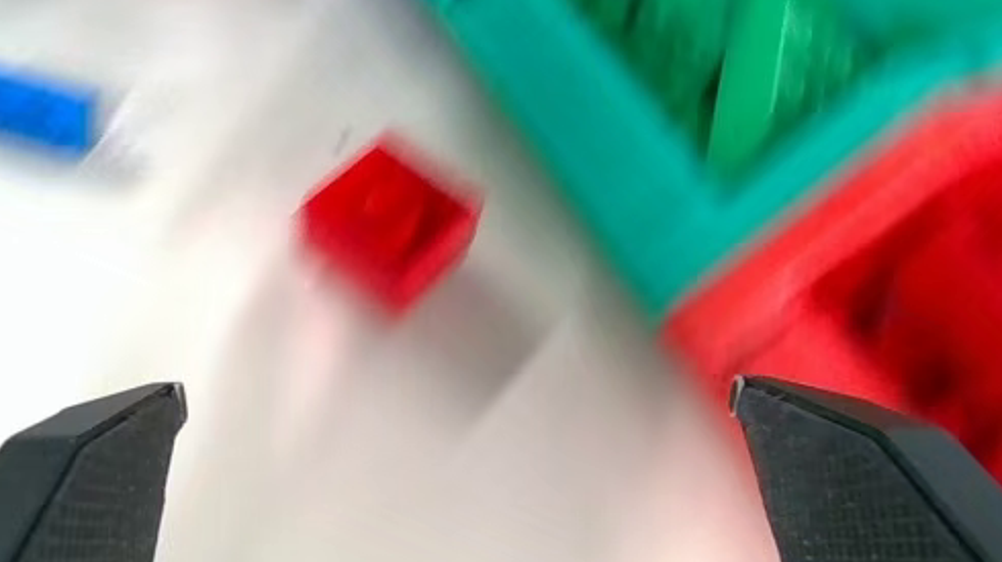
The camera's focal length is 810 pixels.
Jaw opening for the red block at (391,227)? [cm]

Approx. 3.6 cm

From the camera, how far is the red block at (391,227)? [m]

Approx. 0.195 m

